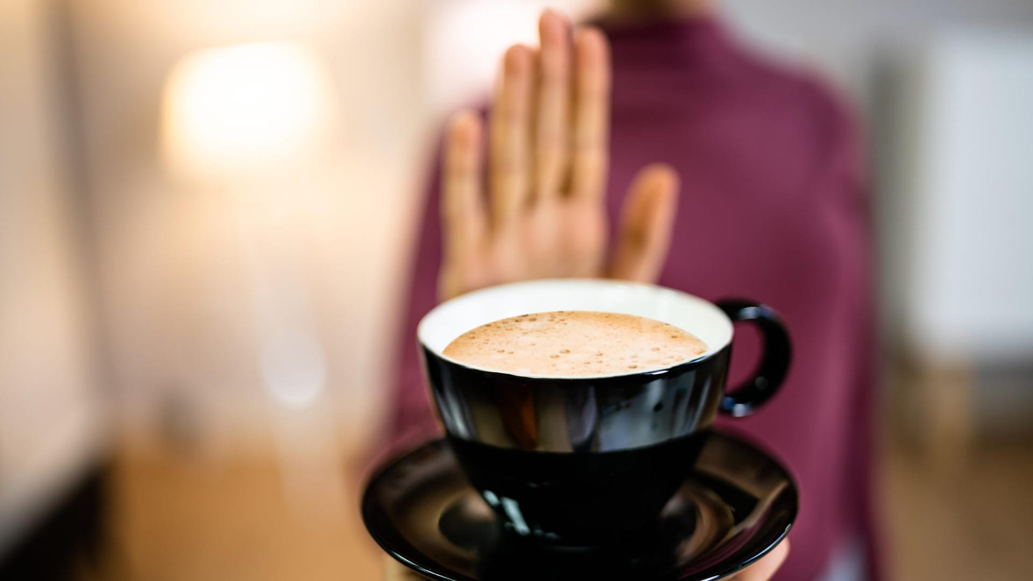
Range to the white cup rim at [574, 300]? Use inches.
It's 12.0 inches away.
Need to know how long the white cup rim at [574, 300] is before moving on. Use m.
I'd put the white cup rim at [574, 300] at 0.097 metres.
